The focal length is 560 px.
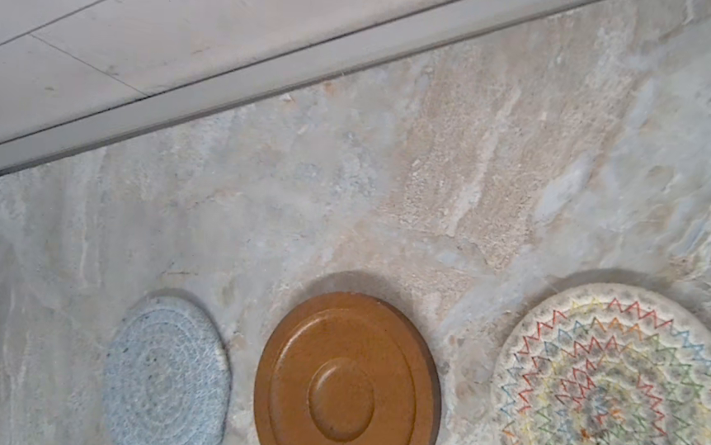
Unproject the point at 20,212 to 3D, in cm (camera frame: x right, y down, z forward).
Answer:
(-26.0, -0.5, 47.0)

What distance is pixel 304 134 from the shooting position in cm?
34.5

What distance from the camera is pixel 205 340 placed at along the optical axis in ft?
1.148

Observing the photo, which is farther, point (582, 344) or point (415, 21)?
point (415, 21)

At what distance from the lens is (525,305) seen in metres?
0.264

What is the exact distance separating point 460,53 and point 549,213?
9.8 centimetres

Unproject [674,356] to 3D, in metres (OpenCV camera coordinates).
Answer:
(0.137, 0.054, 0.222)

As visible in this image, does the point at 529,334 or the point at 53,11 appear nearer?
the point at 529,334

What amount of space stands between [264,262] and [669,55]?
9.53 inches

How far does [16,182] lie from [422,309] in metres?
0.365

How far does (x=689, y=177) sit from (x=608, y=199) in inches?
1.41

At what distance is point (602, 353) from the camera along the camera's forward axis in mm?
236

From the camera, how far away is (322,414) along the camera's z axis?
30.2 centimetres

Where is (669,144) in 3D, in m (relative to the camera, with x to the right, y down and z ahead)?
(0.144, -0.032, 0.243)

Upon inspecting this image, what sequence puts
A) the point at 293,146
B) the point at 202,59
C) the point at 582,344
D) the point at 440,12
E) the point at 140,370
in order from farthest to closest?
the point at 202,59, the point at 140,370, the point at 293,146, the point at 440,12, the point at 582,344

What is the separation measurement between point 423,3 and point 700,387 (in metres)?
0.244

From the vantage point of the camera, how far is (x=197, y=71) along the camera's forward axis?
1.365ft

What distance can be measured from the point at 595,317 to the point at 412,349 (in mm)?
90

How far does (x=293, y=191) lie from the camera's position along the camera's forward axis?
1.125ft

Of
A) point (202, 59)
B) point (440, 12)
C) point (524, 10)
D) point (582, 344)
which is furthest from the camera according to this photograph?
point (202, 59)

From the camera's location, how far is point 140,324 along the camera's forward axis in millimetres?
378

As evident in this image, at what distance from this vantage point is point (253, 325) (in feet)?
1.120

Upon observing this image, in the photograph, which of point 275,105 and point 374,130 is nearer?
point 374,130
